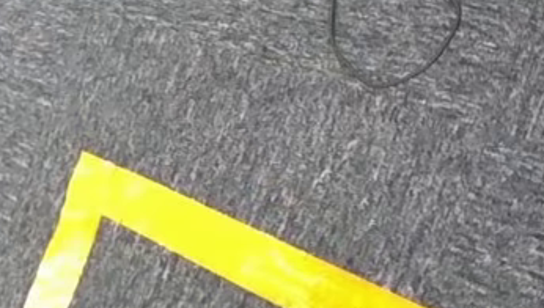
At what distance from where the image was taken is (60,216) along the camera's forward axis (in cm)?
74.4

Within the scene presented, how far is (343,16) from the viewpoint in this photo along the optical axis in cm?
64.5

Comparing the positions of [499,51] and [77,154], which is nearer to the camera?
[499,51]

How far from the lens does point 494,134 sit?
23.01 inches

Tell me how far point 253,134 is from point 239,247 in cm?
11.1

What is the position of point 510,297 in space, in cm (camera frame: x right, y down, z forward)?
(19.0, 11.6, 56.7)

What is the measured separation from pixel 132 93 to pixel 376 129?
0.27 meters

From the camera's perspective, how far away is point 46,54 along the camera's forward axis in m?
0.78

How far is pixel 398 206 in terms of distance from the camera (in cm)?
60.7

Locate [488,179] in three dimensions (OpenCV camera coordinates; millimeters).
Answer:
(177, 22, 582)

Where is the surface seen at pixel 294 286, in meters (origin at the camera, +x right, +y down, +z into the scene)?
(0.019, 0.123, 0.632)

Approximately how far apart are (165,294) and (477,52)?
37.2cm

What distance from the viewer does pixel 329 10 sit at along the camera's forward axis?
650 millimetres

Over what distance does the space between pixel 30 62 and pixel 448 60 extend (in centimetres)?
47.8

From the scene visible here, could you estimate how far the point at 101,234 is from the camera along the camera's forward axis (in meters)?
0.72

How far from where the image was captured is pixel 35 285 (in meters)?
0.75

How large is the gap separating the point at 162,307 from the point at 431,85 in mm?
337

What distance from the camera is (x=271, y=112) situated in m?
0.66

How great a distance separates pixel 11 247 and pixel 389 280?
17.24 inches
